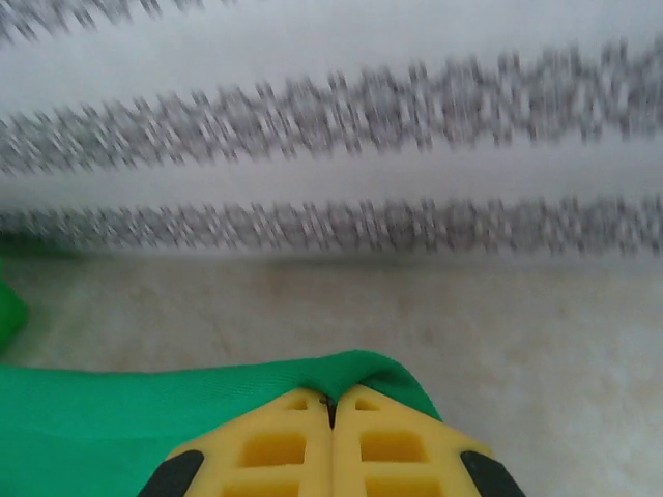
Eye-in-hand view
Depth comparison of the spot at x=381, y=17 and the patterned back wall at x=332, y=114: the farther is the patterned back wall at x=332, y=114.
In this photo, of the spot at x=270, y=391 and the spot at x=60, y=293, the more distant one is the spot at x=60, y=293.
The spot at x=604, y=221 sits thirty-five centimetres from the camera.
Of the spot at x=325, y=31 and the spot at x=523, y=289, the one in front from the camera's view is the spot at x=325, y=31.
The z-distance from the camera to the spot at x=291, y=375 is ten centimetres.
